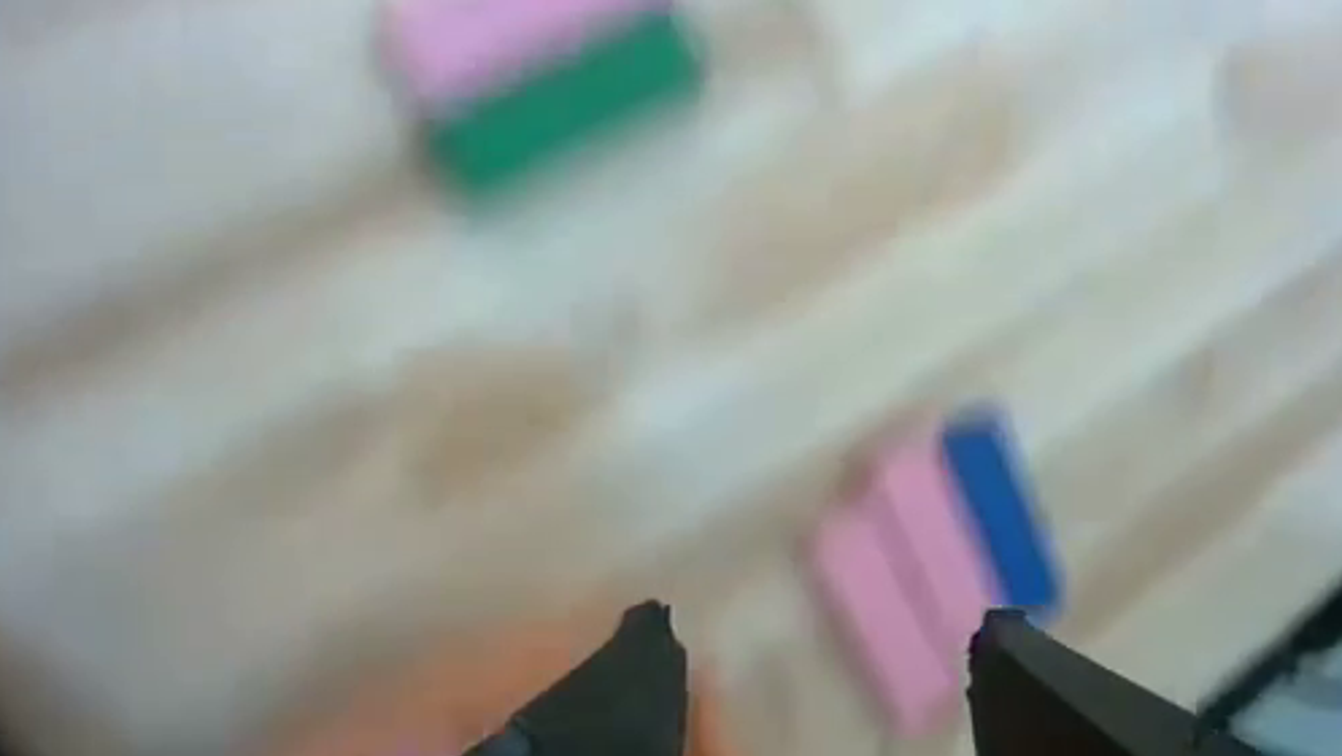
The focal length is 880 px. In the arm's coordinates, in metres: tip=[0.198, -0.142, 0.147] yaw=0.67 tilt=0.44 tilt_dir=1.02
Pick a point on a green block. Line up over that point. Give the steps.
Green block: pixel (630, 71)
Going straight down, the gripper lands at: (569, 461)
Error right in the picture ≈ 0.018 m
Error up in the picture ≈ 0.102 m
Picture right, in the arm's axes = (cos(yaw), sin(yaw)) = (cos(0.67), sin(0.67)) = (0.784, 0.621)
Picture up, in the arm's axes = (-sin(yaw), cos(yaw)) = (-0.621, 0.784)
Move = error right × picture right + error up × picture up = 0.018 × (0.784, 0.621) + 0.102 × (-0.621, 0.784) = (-0.049, 0.091) m
Goal = tip + move = (0.198, -0.142) + (-0.049, 0.091) = (0.149, -0.051) m
Distance to move = √((-0.049)² + 0.091²) = 0.103 m
Already lined up (within 0.02 m)? 0.103 ≥ 0.02, so no
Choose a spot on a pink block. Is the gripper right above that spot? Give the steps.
Pink block: pixel (914, 670)
Going straight down, the gripper lands at: (569, 461)
Error right in the picture ≈ 0.107 m
Error up in the picture ≈ -0.074 m
Picture right, in the arm's axes = (cos(yaw), sin(yaw)) = (cos(0.67), sin(0.67)) = (0.784, 0.621)
Picture up, in the arm's axes = (-sin(yaw), cos(yaw)) = (-0.621, 0.784)
Move = error right × picture right + error up × picture up = 0.107 × (0.784, 0.621) + (-0.074) × (-0.621, 0.784) = (0.130, 0.008) m
Goal = tip + move = (0.198, -0.142) + (0.130, 0.008) = (0.328, -0.134) m
Distance to move = √(0.130² + 0.008²) = 0.130 m
Lined up (within 0.02 m)? 0.130 ≥ 0.02, so no
